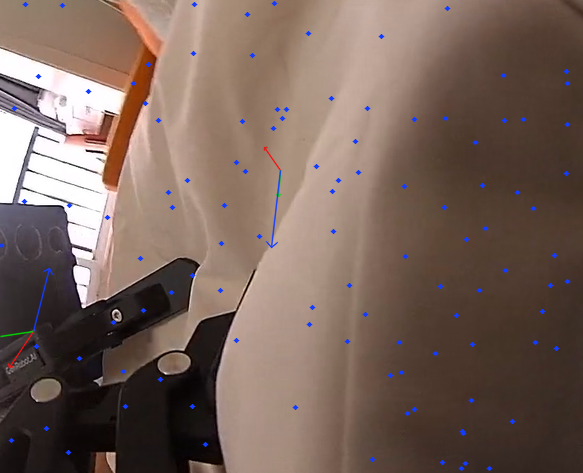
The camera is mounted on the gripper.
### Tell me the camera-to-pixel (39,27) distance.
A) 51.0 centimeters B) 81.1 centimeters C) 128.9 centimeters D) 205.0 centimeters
C)

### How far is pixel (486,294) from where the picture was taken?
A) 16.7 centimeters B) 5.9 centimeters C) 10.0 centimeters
B)

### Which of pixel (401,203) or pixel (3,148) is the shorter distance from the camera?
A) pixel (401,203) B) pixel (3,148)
A)

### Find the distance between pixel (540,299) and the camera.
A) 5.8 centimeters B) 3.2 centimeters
A)

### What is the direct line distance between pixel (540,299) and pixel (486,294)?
0.9 centimeters

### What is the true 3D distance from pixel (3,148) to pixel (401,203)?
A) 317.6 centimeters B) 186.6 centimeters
A)

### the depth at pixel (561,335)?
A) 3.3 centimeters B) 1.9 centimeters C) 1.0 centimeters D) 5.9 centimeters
D)

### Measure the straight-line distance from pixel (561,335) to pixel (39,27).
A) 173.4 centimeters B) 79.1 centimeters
A)

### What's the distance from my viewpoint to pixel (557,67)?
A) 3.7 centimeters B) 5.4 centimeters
B)

